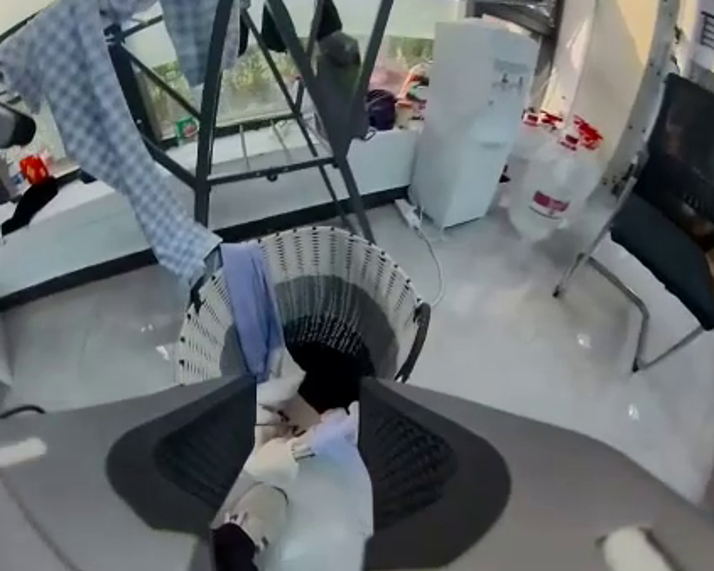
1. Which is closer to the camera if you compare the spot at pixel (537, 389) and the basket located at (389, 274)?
When the spot at pixel (537, 389) and the basket located at (389, 274) are compared by distance to the camera, the closer is the basket located at (389, 274).
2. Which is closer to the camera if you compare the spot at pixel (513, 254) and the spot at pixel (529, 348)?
When the spot at pixel (513, 254) and the spot at pixel (529, 348) are compared by distance to the camera, the closer is the spot at pixel (529, 348).
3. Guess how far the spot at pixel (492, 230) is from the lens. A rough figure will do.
In camera coordinates, the spot at pixel (492, 230) has a depth of 48 inches.
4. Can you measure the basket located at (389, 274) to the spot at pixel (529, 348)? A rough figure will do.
The spot at pixel (529, 348) lies at a distance from the basket located at (389, 274) of about 27 inches.
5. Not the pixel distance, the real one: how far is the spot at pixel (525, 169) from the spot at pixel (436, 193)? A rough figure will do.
The vector from the spot at pixel (525, 169) to the spot at pixel (436, 193) has a length of 19 inches.
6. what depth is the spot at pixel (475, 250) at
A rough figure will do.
From the viewpoint of this photo, the spot at pixel (475, 250) is 44 inches away.
